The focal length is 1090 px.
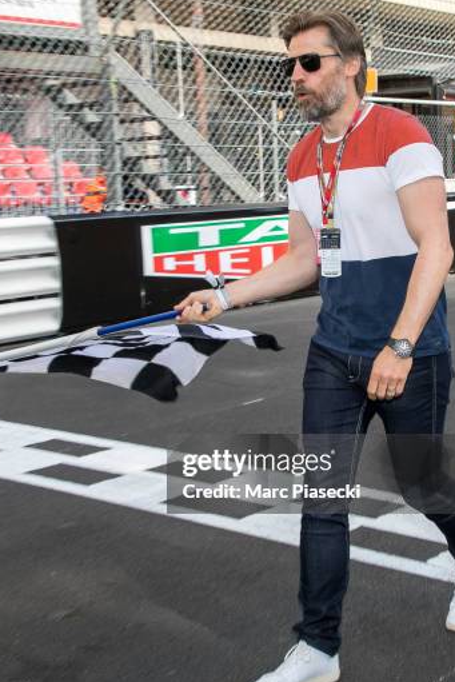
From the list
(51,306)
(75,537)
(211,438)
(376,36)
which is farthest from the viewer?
(376,36)

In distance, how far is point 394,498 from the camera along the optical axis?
466 cm

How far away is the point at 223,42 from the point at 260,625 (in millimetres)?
11132

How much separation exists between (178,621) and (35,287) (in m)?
5.92

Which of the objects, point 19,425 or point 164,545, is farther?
point 19,425

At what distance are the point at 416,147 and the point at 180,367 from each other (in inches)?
34.2

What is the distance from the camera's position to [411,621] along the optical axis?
135 inches

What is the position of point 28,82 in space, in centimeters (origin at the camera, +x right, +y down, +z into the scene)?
(-202, -263, 1111)

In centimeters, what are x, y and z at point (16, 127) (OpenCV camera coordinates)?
(-182, -184, 944)

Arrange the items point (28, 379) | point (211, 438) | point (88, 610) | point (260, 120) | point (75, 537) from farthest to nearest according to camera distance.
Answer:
1. point (260, 120)
2. point (28, 379)
3. point (211, 438)
4. point (75, 537)
5. point (88, 610)

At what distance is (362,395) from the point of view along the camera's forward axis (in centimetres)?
308

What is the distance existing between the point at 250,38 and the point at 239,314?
5636 millimetres

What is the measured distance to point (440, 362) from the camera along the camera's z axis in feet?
10.1

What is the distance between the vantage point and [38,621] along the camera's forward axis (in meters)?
3.54

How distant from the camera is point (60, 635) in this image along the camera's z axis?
3426 millimetres

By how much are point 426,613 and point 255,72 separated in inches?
357

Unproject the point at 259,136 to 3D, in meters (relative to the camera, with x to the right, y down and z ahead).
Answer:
(0.34, -2.17, 11.64)

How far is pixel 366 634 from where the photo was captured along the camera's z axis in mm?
3354

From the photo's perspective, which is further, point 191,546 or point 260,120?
point 260,120

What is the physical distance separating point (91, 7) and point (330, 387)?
9.08 metres

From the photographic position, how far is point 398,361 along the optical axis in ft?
9.37

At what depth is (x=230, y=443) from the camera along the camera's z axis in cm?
536

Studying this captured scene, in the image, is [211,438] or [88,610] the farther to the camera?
[211,438]
